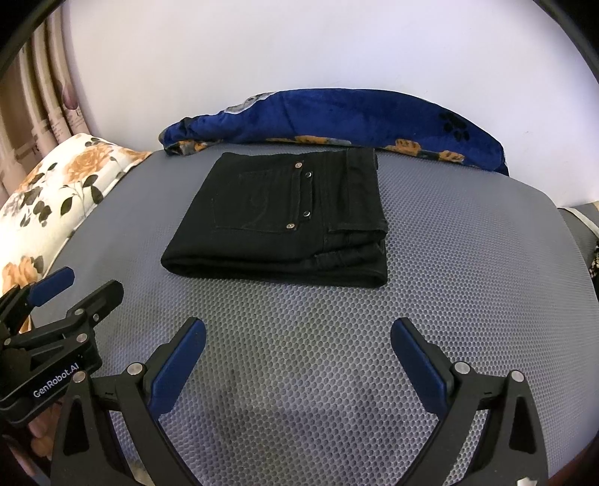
**What depth does the camera see the spot at (x=160, y=102) at?
Options: 8.2 inches | 19.5 inches | 12.6 inches | 5.3 inches**
19.5 inches

**The spot at (x=215, y=172) is further than the spot at (x=201, y=314) by how much?
Options: 6.4 inches | 4.3 inches**
4.3 inches

**How much farther from the camera is the spot at (x=123, y=161) than the spot at (x=303, y=216)?
Options: 12.9 inches | 9.0 inches**
9.0 inches

**Estimate how far from the lens the spot at (x=263, y=406) is.
Options: 3.9 inches | 6.4 inches**
6.4 inches

**Is the spot at (x=124, y=337) less than 20 inches from the camera?
Options: No | Yes**
Yes

**Give an estimate of the distance between the spot at (x=124, y=337) and the spot at (x=123, y=161).
Options: 73.0 inches | 39.3 inches | 21.1 inches | 11.4 inches**
21.1 inches

